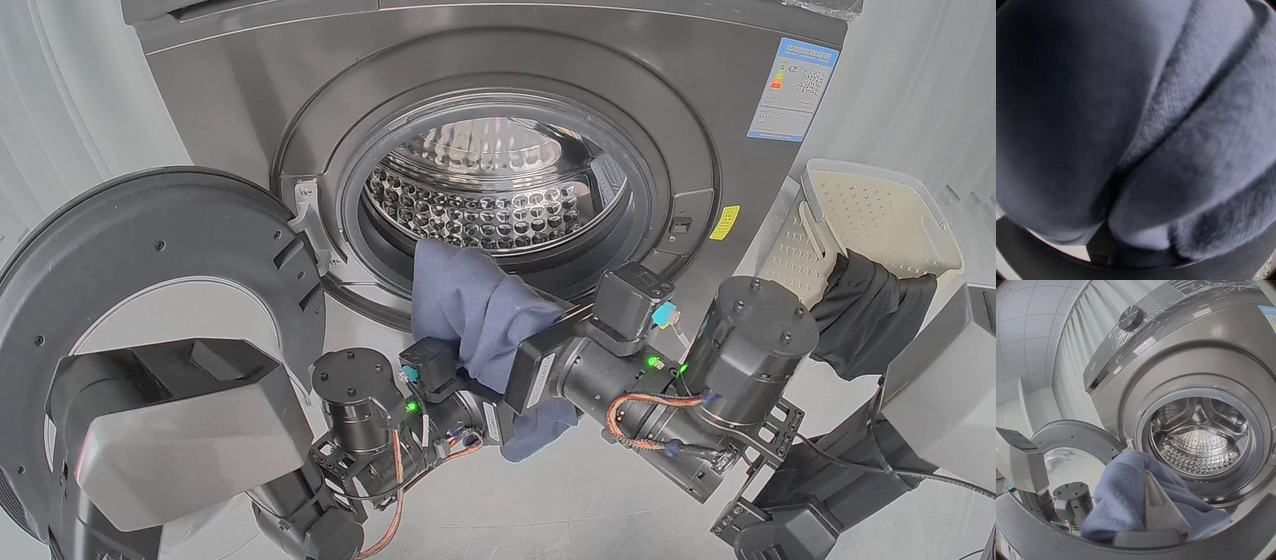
Please estimate how far the spot at <1214, 406> lies from the steel drum at <1198, 440>.
about 19.7 cm
How much further from the camera does the steel drum at <1198, 440> appear to be than the spot at <1168, 355>?
about 29.1 cm
Please determine whether the spot at <1093, 449> is closer to the camera than the spot at <1214, 406>.
yes
What distance is the spot at <1095, 364> from the camera at?
about 25.9 cm
